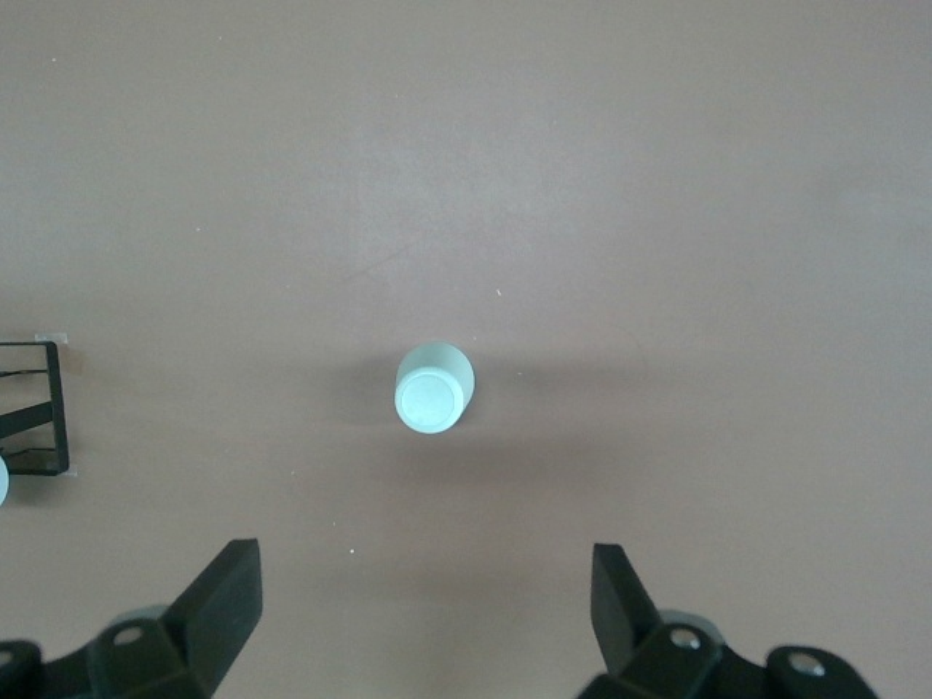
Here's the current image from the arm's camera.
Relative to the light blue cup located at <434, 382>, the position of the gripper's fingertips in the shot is lower.
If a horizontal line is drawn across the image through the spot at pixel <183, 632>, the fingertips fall above it.
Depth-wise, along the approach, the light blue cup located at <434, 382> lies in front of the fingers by 29 cm.
